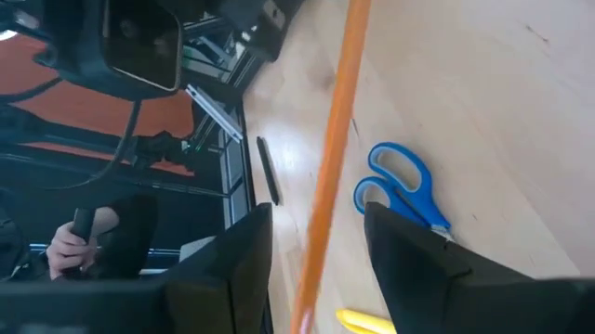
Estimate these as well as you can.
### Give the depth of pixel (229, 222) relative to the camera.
247.2 cm

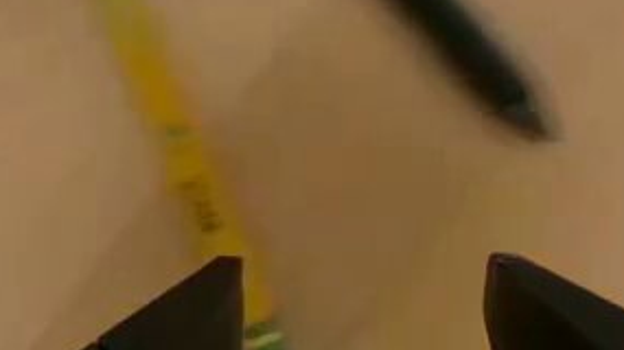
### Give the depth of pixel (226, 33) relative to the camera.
13.5 cm

